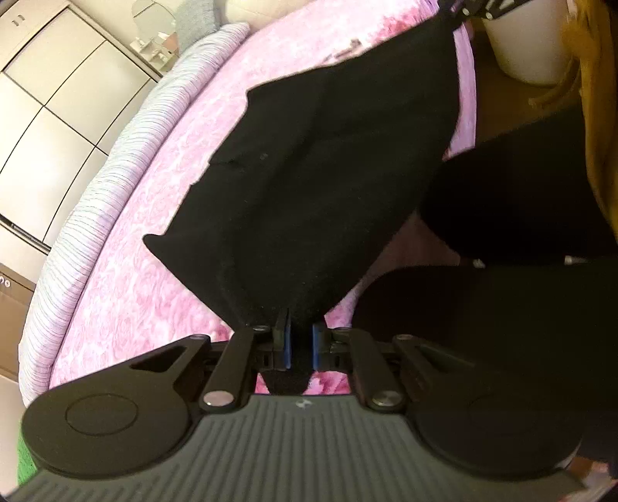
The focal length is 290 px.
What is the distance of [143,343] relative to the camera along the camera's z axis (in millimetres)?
369

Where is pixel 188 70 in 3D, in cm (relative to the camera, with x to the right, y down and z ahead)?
(-50.7, -79.3, 98.0)

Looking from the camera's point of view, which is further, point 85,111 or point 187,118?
point 85,111

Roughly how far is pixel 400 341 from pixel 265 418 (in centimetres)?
5.9

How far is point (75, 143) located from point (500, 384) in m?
2.236

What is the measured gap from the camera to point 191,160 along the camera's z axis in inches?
24.26

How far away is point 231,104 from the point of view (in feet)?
2.178

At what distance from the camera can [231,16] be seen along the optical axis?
1.008 m

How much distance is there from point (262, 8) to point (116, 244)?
1158 millimetres

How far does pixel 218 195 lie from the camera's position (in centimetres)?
38.5

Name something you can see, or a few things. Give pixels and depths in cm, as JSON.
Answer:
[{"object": "pink rose-patterned fleece blanket", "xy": [155, 294], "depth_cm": 41.1}]

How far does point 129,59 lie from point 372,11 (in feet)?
6.328

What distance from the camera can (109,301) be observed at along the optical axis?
0.548 m

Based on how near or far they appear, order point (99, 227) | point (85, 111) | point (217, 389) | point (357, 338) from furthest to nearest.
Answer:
point (85, 111) → point (99, 227) → point (357, 338) → point (217, 389)

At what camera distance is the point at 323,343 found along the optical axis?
111 mm

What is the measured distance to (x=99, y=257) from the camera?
77.9 cm

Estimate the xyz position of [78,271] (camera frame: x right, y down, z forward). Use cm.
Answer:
(-74.2, 3.7, 74.4)

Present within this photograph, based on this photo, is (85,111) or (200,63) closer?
(200,63)
